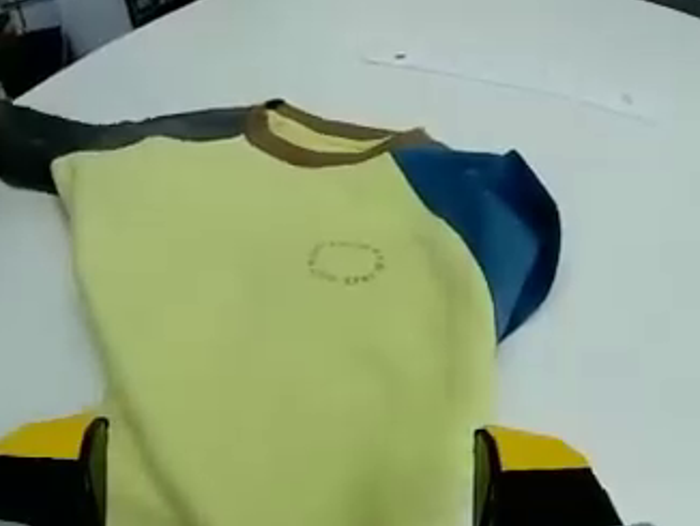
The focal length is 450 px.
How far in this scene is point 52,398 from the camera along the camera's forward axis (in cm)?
17.6

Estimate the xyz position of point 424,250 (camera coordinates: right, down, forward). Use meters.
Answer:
(0.036, -0.006, 0.217)

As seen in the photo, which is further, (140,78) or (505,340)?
(140,78)

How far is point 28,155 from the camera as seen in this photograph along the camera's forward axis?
0.314m

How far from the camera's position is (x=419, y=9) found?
0.549 meters

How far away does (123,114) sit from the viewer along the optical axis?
378 mm

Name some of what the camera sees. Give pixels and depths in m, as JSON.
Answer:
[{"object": "blue sleeve", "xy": [494, 226], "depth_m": 0.210}, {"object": "dark grey sleeve", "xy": [106, 134], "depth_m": 0.342}, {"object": "thin pale strip", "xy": [509, 82], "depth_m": 0.374}, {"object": "brown collar", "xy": [308, 136], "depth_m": 0.311}]

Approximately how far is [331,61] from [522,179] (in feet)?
0.914

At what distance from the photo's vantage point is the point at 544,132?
31.3cm

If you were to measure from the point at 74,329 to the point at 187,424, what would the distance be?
9.8 cm

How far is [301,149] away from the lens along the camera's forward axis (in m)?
0.300

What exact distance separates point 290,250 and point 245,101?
0.668 ft

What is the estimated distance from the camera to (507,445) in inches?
3.82

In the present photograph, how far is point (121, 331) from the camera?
0.178 m

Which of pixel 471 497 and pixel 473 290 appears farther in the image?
pixel 473 290

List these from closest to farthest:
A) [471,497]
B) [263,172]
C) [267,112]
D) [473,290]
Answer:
[471,497] → [473,290] → [263,172] → [267,112]

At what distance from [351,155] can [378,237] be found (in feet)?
0.268

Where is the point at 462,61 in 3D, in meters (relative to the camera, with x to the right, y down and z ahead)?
(0.118, -0.196, 0.410)
